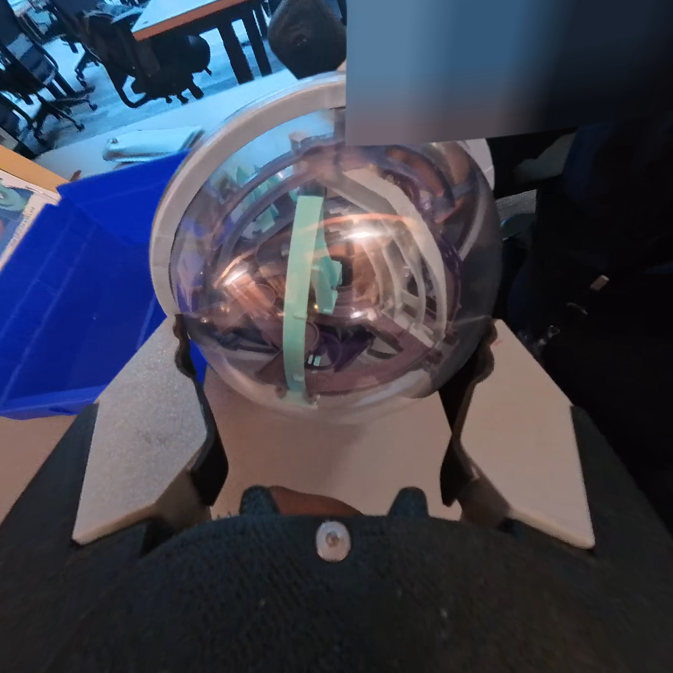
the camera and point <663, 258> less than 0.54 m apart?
yep
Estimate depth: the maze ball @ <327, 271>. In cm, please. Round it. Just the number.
10
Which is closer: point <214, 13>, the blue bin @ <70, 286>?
blue bin @ <70, 286>
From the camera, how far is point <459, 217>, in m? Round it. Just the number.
0.11
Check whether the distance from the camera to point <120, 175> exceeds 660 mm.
nope
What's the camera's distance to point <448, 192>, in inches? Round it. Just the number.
4
